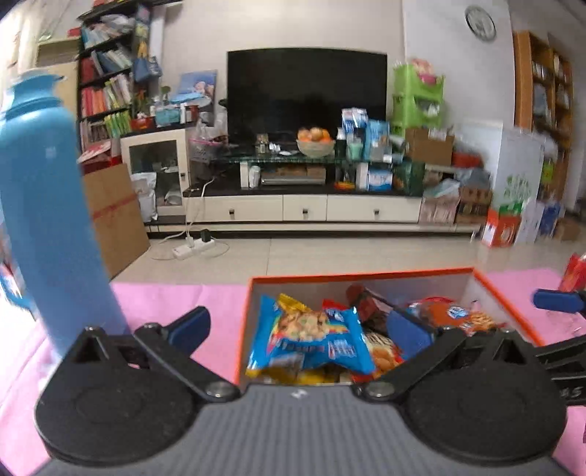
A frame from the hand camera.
Prompt: How much distance separates the camera from the point at (x=283, y=130)? A rough figure will do.
Response: 1.6 m

Prompt: How much distance separates the camera from the point at (x=389, y=296)? A rough figure will do.
Response: 0.3 m

Prompt: How much distance separates the camera from the point at (x=207, y=25)? A rough figure will do.
Response: 1.5 m

Prompt: How much distance separates the camera from the point at (x=478, y=285)? A rough figure will do.
Response: 0.3 m

Prompt: How much distance separates the camera from the point at (x=222, y=121)? A rough figure will do.
Response: 1.6 m

Prompt: How much distance separates the camera from the point at (x=503, y=205)? A rough figure will do.
Response: 1.4 m

Prompt: From where this photo was taken, how far away is the point at (x=381, y=81)? A rough figure will do.
Response: 1.4 m

